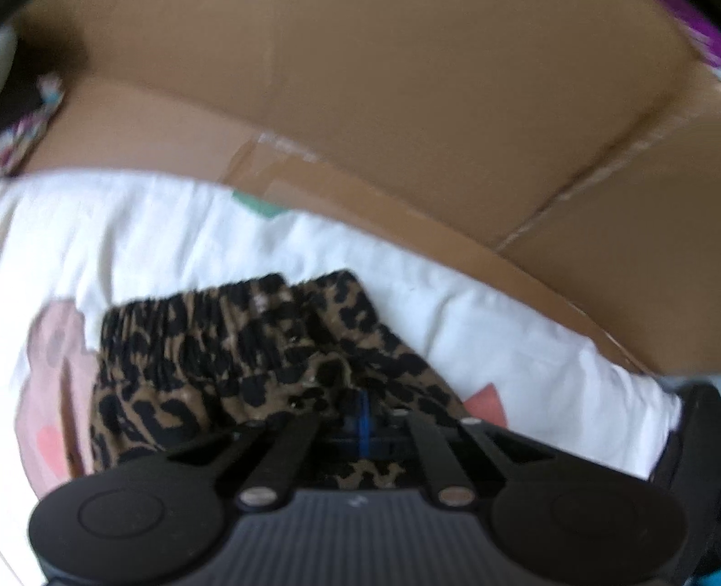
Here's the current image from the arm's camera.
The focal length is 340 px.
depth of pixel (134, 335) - 12.6 cm
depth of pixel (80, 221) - 17.6 cm
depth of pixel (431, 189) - 21.6 cm
